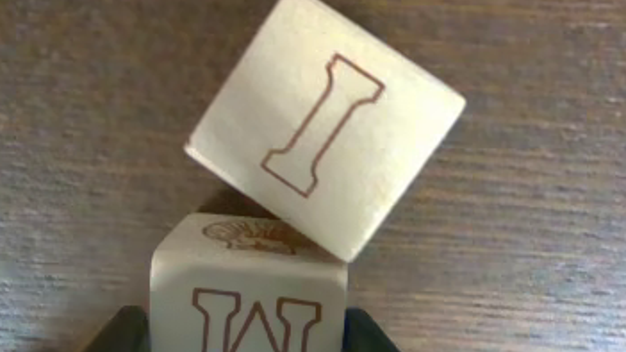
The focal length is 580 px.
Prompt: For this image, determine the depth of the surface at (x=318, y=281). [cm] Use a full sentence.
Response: The camera sees the surface at (x=318, y=281) at a depth of 8.9 cm.

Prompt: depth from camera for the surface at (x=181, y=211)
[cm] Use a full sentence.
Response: The camera is separated from the surface at (x=181, y=211) by 11.9 cm.

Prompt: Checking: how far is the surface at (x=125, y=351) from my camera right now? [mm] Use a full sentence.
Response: The estimated depth of the surface at (x=125, y=351) from the camera is 77 mm.

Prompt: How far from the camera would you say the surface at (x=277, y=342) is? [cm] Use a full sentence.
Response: The surface at (x=277, y=342) sits 9.0 cm from the camera.

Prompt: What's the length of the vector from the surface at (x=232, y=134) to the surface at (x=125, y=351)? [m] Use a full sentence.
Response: Measured in 3D, the distance from the surface at (x=232, y=134) to the surface at (x=125, y=351) is 0.033 m.

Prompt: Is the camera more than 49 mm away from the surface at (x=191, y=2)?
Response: yes

